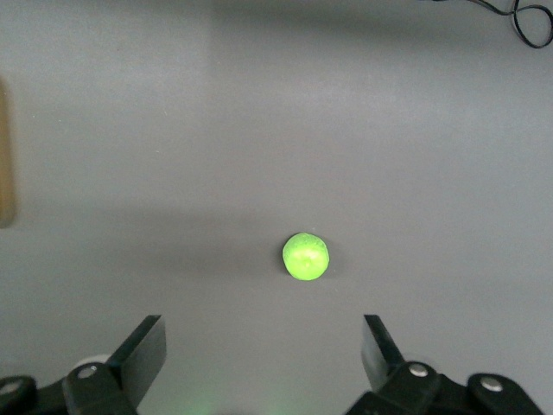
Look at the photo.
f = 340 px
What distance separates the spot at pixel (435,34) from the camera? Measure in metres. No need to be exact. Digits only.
0.51
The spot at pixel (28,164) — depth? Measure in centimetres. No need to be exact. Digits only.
56
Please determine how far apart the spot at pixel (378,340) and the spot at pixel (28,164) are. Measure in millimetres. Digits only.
644
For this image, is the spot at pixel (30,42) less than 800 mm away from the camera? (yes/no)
yes
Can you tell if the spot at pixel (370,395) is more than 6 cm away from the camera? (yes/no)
yes
